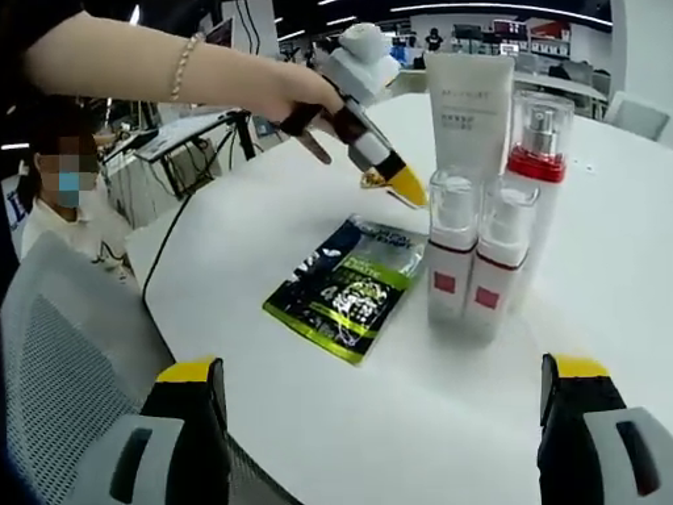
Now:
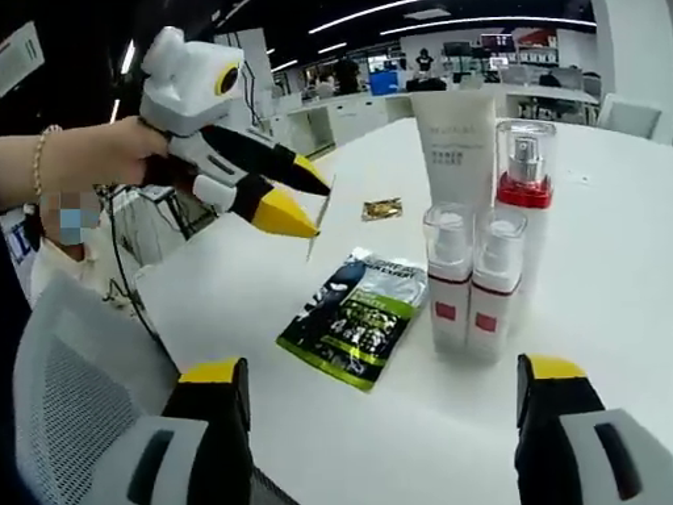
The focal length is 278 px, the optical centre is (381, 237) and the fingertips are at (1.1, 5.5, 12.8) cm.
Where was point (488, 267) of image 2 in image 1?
[495, 237]
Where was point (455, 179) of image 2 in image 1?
[464, 144]
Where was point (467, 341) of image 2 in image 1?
[464, 316]
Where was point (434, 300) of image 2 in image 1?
[433, 270]
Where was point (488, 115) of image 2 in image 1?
[504, 82]
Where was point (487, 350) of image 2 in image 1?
[484, 327]
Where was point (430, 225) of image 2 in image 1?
[437, 185]
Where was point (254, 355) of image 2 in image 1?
[239, 320]
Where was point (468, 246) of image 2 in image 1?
[475, 213]
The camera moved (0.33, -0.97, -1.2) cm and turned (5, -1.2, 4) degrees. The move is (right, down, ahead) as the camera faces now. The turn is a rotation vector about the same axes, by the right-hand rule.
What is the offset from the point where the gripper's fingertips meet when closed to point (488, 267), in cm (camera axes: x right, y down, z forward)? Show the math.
Same point in image 1: (495, 237)
Lens distortion: small
With the camera's turn undone = (495, 237) rotated by (-5, 1.2, -4) degrees = (503, 253)
Disparity in x = 503 - 488 = 15 px
Pixels from centre = 503 - 381 = 122 px
Depth = (focal length * move right - pixels from centre * move ahead) / disparity = (278 * 0.33 - 122 * (-1.2)) / 15 = (91.74 - (-146.4)) / 15 = 238.14 / 15 = 15.9 cm
Right of the camera ≈ 6.4 cm
Down from the camera ≈ 1.8 cm
Offset = (right, down, depth) - fingertips = (6.4, 1.8, 15.9) - (1.1, 5.5, 12.8) = (5.3, -3.7, 3.1) cm
Would closing now pinch that exact spot? no
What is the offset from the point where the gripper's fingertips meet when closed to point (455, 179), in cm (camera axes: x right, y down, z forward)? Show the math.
Same point in image 1: (464, 144)
Lens distortion: too large to triangulate
Estimated depth ≈ 19.4 cm
Right of the camera ≈ 5.3 cm
Down from the camera ≈ -4.2 cm
Offset = (right, down, depth) - fingertips = (5.3, -4.2, 19.4) - (1.1, 5.5, 12.8) = (4.2, -9.7, 6.6) cm
Would closing now pinch that exact spot? no
